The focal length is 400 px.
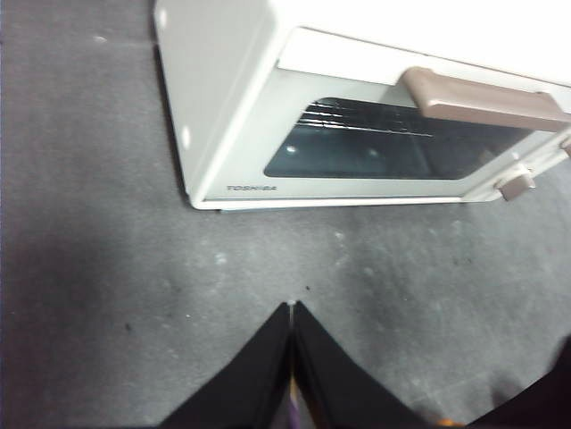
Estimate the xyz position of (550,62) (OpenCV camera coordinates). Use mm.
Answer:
(170, -100, 266)

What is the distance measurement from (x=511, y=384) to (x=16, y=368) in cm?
42.2

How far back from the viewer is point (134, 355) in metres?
0.27

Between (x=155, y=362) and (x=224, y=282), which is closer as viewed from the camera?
(x=155, y=362)

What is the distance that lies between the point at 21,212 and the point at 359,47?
0.822 feet

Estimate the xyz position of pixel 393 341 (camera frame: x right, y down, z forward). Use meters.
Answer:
(0.091, 0.115, 0.368)

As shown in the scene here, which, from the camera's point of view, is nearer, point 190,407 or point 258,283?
point 190,407

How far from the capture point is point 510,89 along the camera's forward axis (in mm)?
260

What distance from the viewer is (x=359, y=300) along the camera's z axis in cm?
37.3

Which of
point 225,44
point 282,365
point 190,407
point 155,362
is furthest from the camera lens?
point 155,362

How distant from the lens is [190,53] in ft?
0.94

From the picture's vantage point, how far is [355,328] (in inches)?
14.06

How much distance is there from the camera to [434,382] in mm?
365

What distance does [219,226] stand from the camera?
34.7cm

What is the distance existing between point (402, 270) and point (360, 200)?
0.289 feet

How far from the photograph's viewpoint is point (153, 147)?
14.05 inches

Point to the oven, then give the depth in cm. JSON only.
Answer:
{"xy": [233, 107], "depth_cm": 22.4}

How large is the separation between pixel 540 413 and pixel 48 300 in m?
0.29
